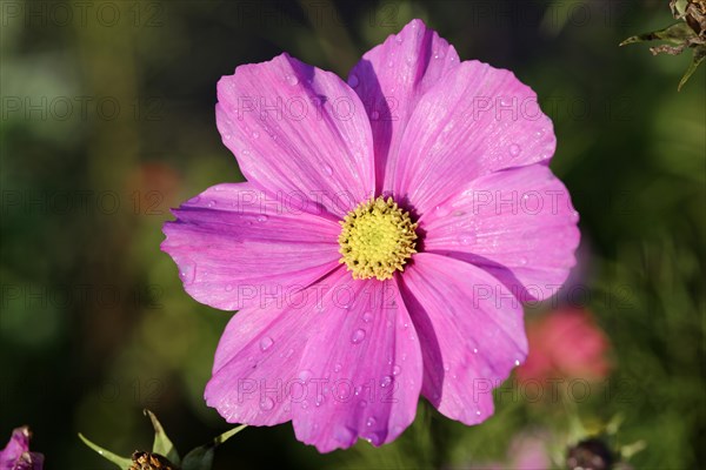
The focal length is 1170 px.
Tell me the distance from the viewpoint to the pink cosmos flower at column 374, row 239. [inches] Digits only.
8.5
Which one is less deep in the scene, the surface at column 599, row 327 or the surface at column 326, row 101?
surface at column 326, row 101
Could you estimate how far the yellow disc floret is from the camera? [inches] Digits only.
8.5
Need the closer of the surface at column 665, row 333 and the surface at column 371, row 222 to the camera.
surface at column 371, row 222
